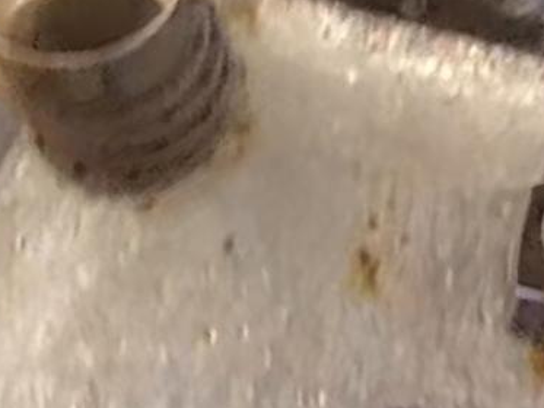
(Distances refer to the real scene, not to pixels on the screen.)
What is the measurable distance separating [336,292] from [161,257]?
221 mm

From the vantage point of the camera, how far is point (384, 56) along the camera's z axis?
1.203 meters

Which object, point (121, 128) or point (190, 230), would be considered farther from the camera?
point (190, 230)

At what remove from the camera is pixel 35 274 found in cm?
110.3

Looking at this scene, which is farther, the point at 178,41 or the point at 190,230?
the point at 190,230

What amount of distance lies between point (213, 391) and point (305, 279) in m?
0.173

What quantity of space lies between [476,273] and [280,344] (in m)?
0.258

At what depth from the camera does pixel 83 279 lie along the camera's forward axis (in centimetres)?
110.1

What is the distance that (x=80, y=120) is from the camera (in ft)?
3.236

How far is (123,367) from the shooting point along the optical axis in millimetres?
1050

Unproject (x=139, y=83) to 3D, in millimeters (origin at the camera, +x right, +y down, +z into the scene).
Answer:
(-148, -135, 1005)

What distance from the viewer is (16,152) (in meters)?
1.173

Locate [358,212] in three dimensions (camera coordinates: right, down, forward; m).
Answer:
(0.109, 0.010, 1.138)

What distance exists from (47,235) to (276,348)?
1.046 feet

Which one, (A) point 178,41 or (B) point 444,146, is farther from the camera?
(B) point 444,146

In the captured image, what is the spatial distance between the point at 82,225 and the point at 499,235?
52.4 cm

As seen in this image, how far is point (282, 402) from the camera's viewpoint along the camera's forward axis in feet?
3.405

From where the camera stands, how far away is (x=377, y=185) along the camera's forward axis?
115.6 cm

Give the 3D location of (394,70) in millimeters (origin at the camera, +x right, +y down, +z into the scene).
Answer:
(164, -179, 1201)

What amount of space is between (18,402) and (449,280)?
528 millimetres

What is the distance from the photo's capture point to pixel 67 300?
1087 mm
